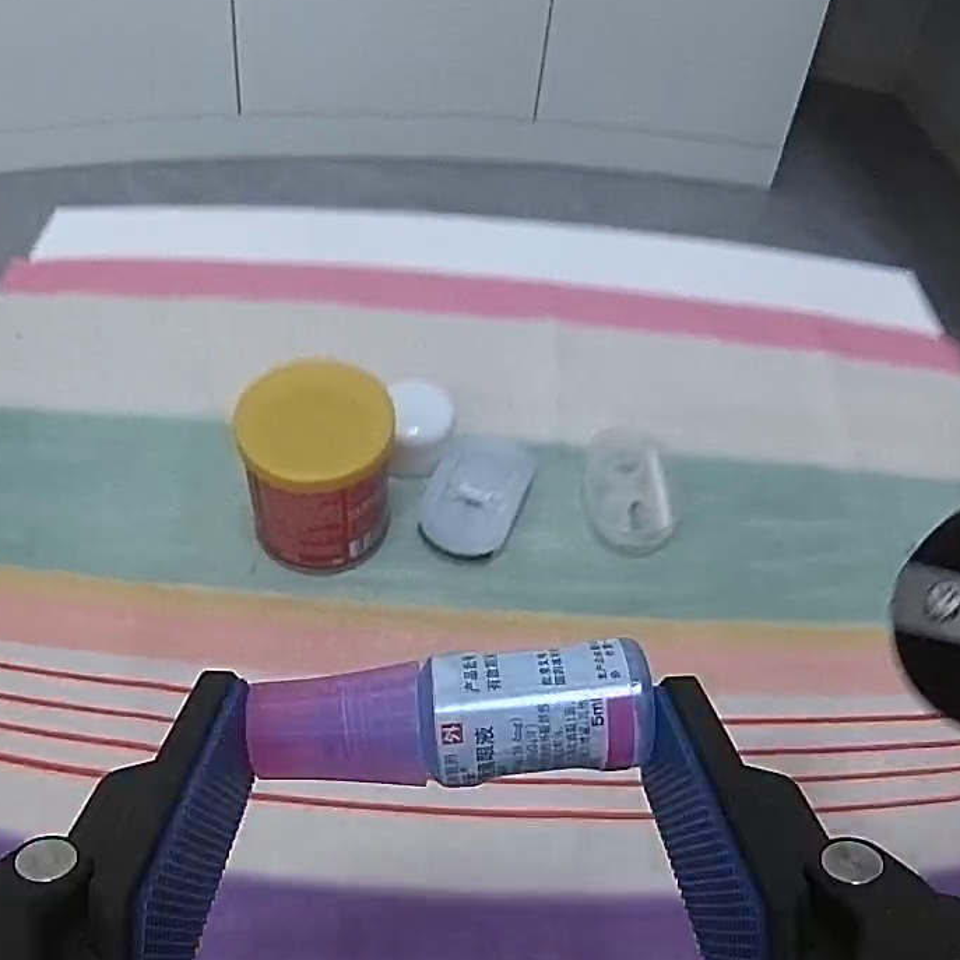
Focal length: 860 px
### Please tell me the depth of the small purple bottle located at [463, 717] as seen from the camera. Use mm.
109

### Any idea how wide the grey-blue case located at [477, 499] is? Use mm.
38

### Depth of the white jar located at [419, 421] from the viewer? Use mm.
347

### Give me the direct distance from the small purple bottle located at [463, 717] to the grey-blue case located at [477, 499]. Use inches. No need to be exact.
9

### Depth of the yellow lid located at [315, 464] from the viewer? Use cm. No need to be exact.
28

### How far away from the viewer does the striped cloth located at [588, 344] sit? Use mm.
416

